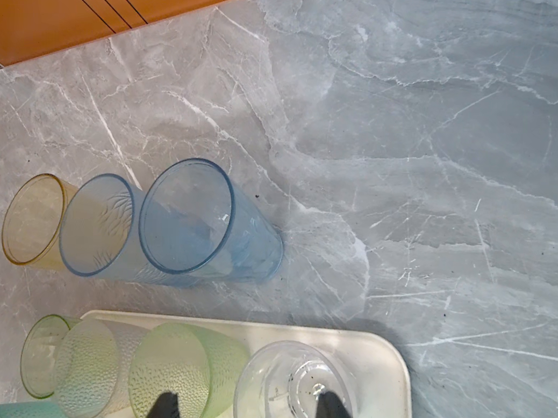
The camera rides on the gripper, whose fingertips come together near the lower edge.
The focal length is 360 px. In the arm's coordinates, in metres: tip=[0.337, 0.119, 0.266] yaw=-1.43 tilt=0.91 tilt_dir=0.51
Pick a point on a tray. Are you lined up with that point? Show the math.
Tray: at (363, 352)
Where the gripper would land, going straight down: (372, 368)
Error right in the image ≈ -0.005 m
Error up in the image ≈ 0.012 m
Image right, in the arm's axes = (cos(yaw), sin(yaw)) = (cos(-1.43), sin(-1.43)) = (0.140, -0.990)
Image up, in the arm's axes = (-sin(yaw), cos(yaw)) = (0.990, 0.140)
Move = error right × image right + error up × image up = -0.005 × (0.140, -0.990) + 0.012 × (0.990, 0.140) = (0.011, 0.007) m
New position = tip + move = (0.337, 0.119) + (0.011, 0.007) = (0.348, 0.126) m
Length of the move = √(0.011² + 0.007²) = 0.013 m
Lined up (within 0.02 m)? 0.013 < 0.02, so yes
